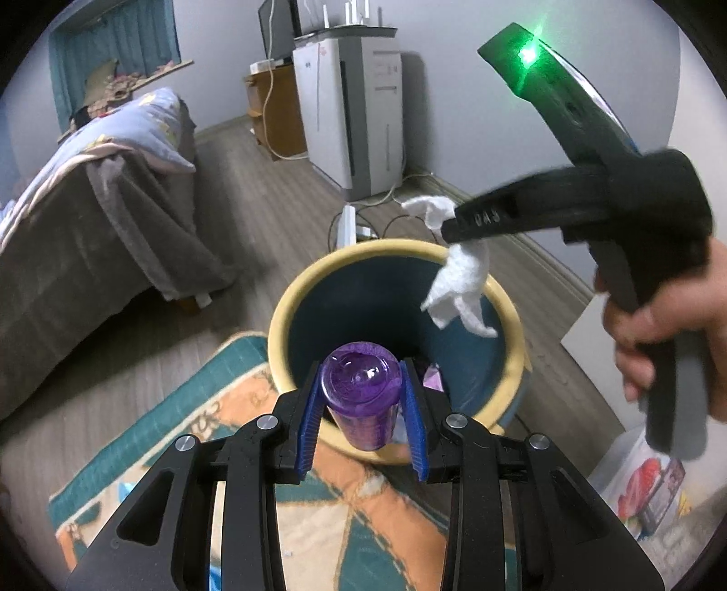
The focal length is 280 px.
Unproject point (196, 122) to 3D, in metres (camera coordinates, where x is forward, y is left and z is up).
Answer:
(2.045, 1.703, 1.814)

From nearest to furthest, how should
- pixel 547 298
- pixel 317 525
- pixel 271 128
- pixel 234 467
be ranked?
1. pixel 234 467
2. pixel 317 525
3. pixel 547 298
4. pixel 271 128

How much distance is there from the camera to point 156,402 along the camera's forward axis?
0.480 m

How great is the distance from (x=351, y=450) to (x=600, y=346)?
1.723 feet

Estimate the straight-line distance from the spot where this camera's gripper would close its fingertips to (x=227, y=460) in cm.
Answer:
7.9

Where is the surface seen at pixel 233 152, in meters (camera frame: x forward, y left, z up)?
(1.509, 0.856, 0.963)

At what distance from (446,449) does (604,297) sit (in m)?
0.516

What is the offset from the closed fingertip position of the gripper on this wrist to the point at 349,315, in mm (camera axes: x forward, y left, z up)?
(256, 19, 14)

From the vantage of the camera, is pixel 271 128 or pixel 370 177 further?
pixel 271 128

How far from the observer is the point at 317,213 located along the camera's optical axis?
35.19 inches

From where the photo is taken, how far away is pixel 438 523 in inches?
7.21

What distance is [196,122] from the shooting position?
2050 mm

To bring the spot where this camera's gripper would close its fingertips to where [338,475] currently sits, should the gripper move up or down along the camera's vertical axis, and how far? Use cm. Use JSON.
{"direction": "down", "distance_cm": 11.3}

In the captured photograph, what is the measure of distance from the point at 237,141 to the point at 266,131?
0.806 metres

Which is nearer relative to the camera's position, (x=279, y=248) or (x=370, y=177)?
(x=279, y=248)

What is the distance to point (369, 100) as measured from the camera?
2.245ft

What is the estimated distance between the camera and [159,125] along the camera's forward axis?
1.651 feet

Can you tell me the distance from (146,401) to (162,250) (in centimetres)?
35.4

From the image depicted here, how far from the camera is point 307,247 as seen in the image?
2.560ft

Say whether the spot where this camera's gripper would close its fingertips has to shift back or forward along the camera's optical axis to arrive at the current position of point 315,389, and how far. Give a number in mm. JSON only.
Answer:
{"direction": "back", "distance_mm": 32}

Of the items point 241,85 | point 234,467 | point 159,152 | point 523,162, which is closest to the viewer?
point 234,467

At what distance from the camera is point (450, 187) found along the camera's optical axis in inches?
32.67

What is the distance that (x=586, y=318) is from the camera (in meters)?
0.424

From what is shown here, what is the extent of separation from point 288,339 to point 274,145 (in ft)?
4.269

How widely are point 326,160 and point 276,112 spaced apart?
1.692 feet

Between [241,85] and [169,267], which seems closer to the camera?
[169,267]

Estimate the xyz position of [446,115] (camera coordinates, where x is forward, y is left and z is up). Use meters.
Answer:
(0.682, -0.249, 0.555)
